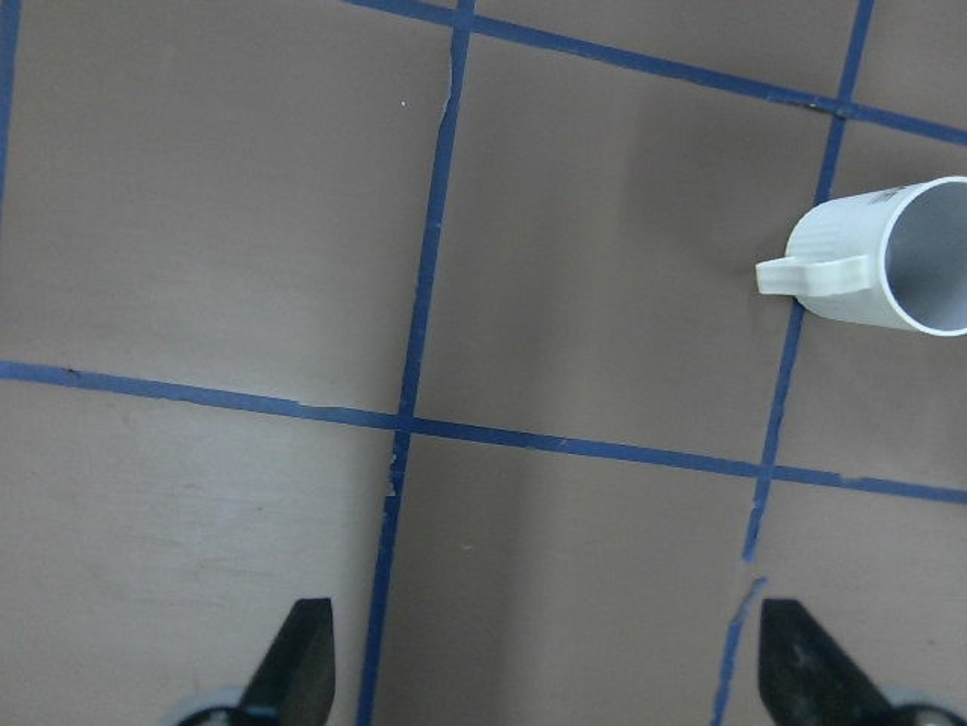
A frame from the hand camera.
<question>In the hand cam, gripper up or down to aim squarely at the cup?</question>
<answer>Shift up.</answer>
<question>How far left or right of the fingertips is the cup?</question>
<answer>184 millimetres to the right, roughly.</answer>
<question>How far ahead, along the approach direction, is the cup from the gripper fingers?</question>
<answer>Looks like 206 millimetres.</answer>
